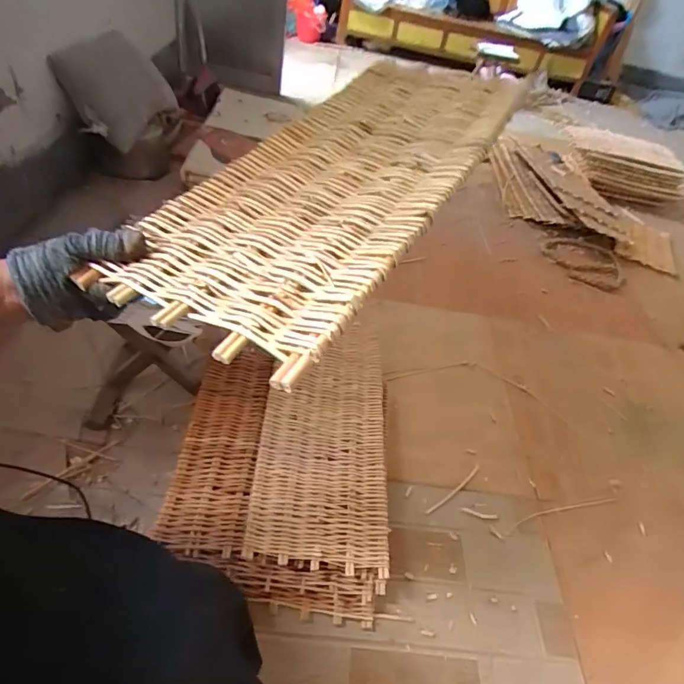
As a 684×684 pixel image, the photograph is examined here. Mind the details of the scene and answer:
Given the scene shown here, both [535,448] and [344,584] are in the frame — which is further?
[535,448]

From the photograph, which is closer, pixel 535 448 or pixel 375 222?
pixel 375 222

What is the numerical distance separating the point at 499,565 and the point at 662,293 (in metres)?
1.198

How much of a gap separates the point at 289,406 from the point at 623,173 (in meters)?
1.886

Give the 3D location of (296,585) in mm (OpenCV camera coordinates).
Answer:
(-72, 383, 718)

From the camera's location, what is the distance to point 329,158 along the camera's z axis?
1.642 ft

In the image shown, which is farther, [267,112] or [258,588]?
[267,112]

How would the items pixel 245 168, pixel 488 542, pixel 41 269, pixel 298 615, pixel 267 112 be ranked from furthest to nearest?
pixel 267 112
pixel 488 542
pixel 298 615
pixel 245 168
pixel 41 269

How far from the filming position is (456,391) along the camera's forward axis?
3.724ft

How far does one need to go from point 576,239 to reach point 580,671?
1.410m

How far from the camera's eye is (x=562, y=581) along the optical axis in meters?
0.839

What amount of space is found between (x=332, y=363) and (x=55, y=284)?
2.181 feet

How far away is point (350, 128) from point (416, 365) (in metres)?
0.714

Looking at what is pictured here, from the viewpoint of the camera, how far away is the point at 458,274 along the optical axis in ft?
4.886

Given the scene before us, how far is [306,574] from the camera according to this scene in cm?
72.4

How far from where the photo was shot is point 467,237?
1.605 metres

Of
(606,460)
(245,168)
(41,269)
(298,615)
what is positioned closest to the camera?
(41,269)

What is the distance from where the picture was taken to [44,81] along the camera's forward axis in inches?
40.81

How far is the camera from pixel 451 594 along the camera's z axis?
2.607 ft

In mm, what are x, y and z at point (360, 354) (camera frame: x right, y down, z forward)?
(42, 29, 1032)

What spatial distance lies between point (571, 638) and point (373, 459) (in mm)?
439

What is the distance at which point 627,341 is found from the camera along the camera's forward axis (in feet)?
4.431

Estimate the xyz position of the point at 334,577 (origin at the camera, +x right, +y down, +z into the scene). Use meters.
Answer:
(-0.013, 0.375, 0.729)
